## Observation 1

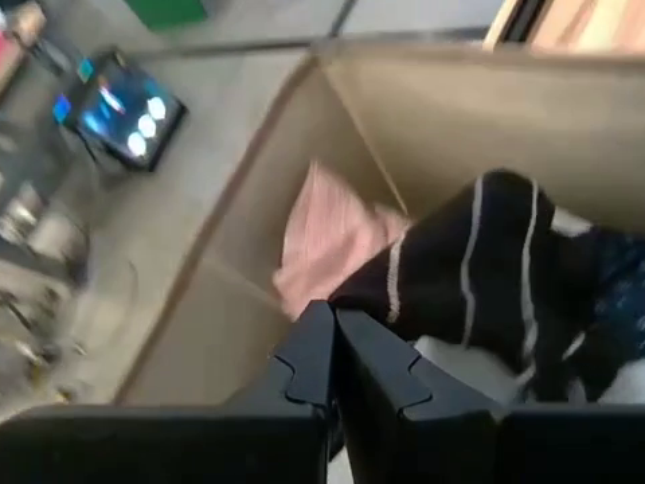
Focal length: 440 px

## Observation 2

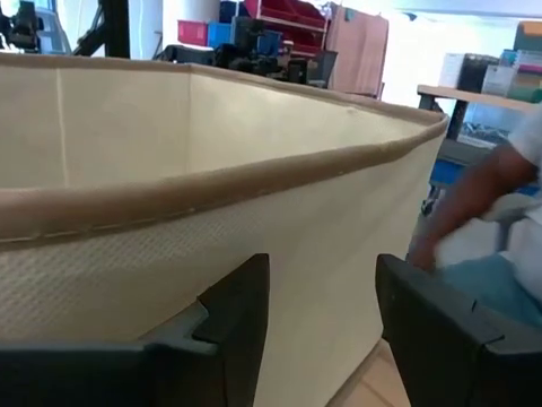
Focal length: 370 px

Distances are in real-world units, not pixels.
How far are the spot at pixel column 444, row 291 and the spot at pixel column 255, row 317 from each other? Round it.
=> About 4 cm, straight-line.
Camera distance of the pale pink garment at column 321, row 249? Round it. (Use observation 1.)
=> Close to 24 cm.
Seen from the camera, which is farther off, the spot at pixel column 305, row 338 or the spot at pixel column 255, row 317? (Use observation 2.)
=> The spot at pixel column 305, row 338, I'd say.
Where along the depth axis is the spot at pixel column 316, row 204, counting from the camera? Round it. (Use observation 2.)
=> 12 cm or so.
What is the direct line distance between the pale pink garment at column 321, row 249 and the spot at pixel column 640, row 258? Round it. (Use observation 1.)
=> roughly 14 cm
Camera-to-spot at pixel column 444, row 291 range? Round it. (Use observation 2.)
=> 8 cm.
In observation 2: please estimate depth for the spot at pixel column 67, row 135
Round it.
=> I'd say 31 cm.
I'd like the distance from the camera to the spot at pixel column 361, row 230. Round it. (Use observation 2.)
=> Close to 16 cm.
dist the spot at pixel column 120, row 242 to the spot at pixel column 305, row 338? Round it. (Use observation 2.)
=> Roughly 11 cm.
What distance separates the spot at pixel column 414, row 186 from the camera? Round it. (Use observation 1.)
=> Roughly 32 cm.
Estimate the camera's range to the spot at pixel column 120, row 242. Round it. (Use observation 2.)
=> Somewhere near 8 cm.
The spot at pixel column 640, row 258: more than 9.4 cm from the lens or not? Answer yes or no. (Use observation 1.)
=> yes
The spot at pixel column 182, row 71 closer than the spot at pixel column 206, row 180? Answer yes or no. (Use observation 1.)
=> no
